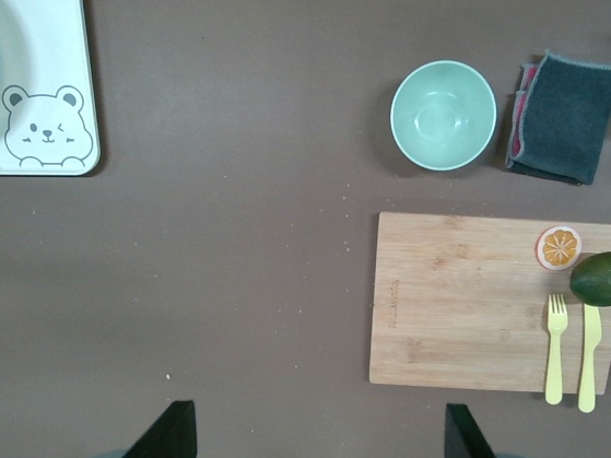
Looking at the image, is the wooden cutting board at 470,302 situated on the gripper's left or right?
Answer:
right
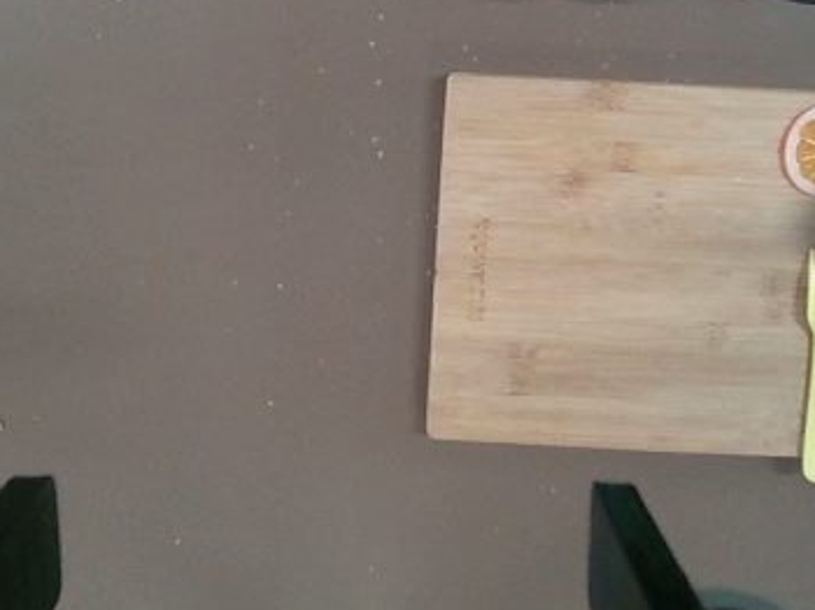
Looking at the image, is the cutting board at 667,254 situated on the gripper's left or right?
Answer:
right
